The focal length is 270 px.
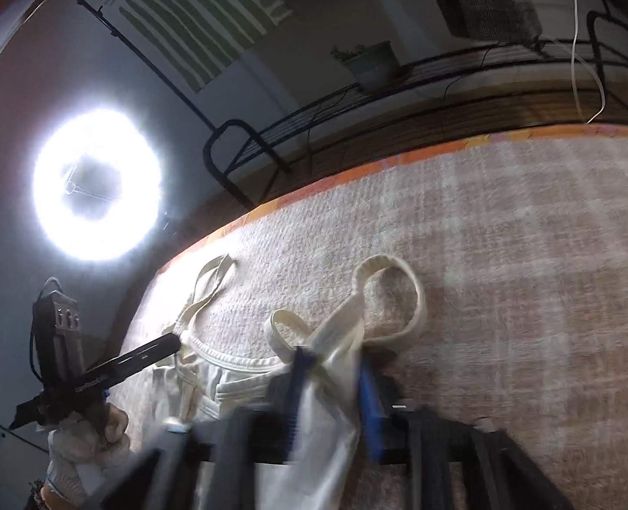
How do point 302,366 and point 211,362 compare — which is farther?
point 211,362

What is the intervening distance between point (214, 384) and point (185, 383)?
0.117ft

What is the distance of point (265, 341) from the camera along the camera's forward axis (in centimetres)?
17.8

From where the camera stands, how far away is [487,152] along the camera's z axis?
0.157 meters

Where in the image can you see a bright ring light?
[97, 186]

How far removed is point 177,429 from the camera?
0.202 feet

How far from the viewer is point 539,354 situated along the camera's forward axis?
75mm

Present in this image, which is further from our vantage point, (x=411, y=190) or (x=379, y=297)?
(x=411, y=190)

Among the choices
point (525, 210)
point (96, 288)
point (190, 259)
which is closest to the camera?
point (525, 210)

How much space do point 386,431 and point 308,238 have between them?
0.554ft

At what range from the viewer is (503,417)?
71mm

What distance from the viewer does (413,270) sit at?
141mm

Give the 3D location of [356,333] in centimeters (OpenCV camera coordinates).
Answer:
(2.0, 3.6, 11.9)

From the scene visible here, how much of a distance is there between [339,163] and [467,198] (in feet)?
2.635

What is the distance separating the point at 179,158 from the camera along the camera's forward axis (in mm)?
1423

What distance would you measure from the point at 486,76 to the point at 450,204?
1.023m

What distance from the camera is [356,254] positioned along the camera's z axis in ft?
0.575

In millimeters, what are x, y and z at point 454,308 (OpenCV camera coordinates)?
(67, 24, 114)
